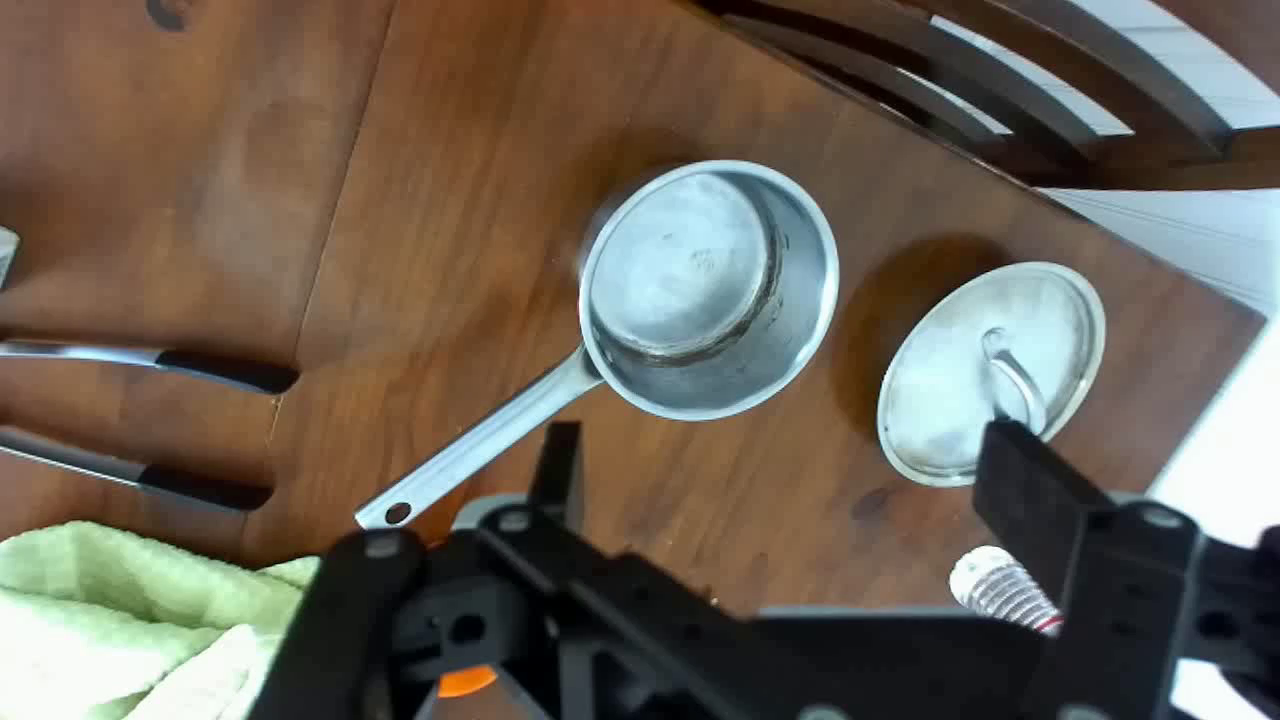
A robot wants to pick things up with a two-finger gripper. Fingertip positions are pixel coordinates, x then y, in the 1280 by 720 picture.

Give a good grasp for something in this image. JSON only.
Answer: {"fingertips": [[603, 391], [666, 323]]}

